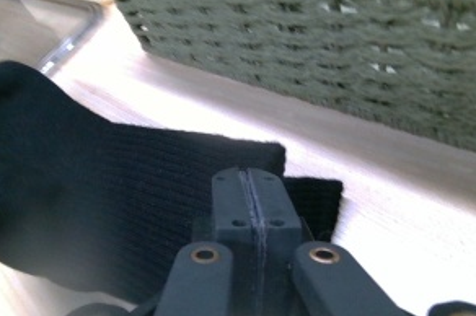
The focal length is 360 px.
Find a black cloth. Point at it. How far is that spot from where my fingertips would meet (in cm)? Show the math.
Where the fingertips would meet: at (239, 195), depth ~ 11.2 cm
Black cloth: at (85, 188), depth ~ 19.3 cm
Forward = object depth - fingertip depth = 19.3 - 11.2 = 8.1 cm
Right of the fingertips ~ -7.7 cm
Down from the fingertips ~ 0.1 cm
Straight-line distance = sqrt(forward**2 + right**2 + down**2) = sqrt(8.1**2 + (-7.7)**2 + 0.1**2) = 11.2 cm
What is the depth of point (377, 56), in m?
0.144
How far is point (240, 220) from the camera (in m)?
0.080
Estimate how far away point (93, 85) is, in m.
0.286
